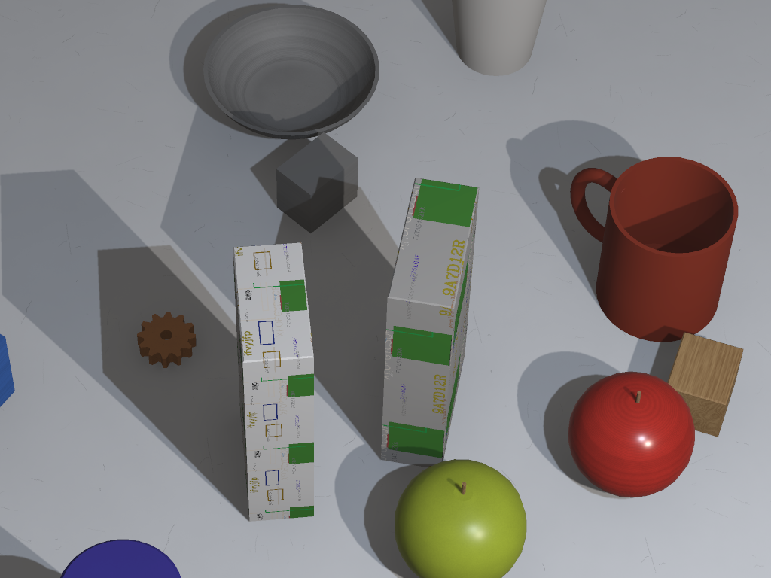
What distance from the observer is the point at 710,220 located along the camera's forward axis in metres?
1.585

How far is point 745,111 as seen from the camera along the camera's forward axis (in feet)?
5.612

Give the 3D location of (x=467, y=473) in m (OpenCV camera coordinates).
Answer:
(0.050, 0.111, 1.435)

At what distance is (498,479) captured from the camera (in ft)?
4.722

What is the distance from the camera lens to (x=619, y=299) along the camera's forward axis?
1571 mm

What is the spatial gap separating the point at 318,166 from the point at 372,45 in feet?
0.416

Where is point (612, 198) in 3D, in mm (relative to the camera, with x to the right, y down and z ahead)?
(147, -59, 1540)

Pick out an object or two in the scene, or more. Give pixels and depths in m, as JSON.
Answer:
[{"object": "box", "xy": [428, 321], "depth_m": 1.397}, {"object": "mug", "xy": [666, 223], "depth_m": 1.612}]

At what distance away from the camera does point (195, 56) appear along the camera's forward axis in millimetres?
1730

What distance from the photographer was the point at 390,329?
1.410 metres

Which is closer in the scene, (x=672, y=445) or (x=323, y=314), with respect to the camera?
(x=672, y=445)

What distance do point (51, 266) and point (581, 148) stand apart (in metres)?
0.381

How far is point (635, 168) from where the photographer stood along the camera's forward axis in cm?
155.5

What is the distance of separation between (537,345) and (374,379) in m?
0.112

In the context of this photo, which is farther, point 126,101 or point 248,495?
point 126,101

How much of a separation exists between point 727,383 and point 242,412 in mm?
310

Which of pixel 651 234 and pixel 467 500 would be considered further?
pixel 651 234

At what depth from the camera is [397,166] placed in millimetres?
1672
